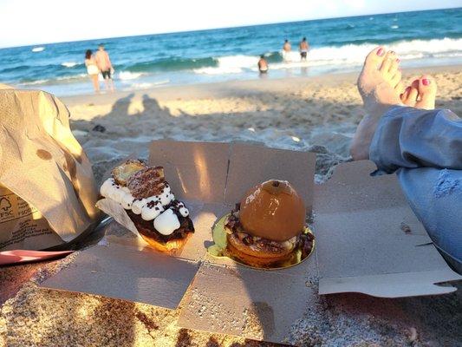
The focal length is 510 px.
Width across the whipped cream topping, please. I need it in inches.
Approx. 1.6 inches.

Is the caramel dome's width under 4 inches? Return a boolean.
True

Quick check: width of the cream-topped pastry at (149, 203) in inches?
Approx. 2.0 inches.

Give me the range from the camera to the caramel dome. I need it in inches.
Approx. 18.8 inches.

distance camera the cream-topped pastry at (149, 203)
I need it in inches.
Approx. 19.6 inches.

